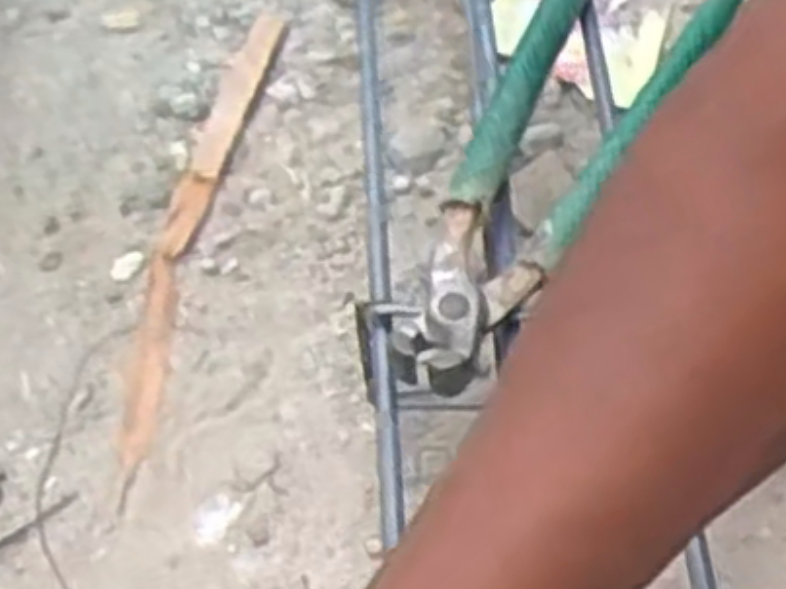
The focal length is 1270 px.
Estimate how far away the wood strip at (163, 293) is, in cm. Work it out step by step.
Endpoints: (279, 16), (119, 509)
True span ≈ 24.7 cm
Span in pixels = sqrt((279 - 119)^2 + (509 - 16)^2) = 518 px
Distance from the camera = focal length * true span / span in pixels = 1270 * 24.7 / 518 = 60.6 cm
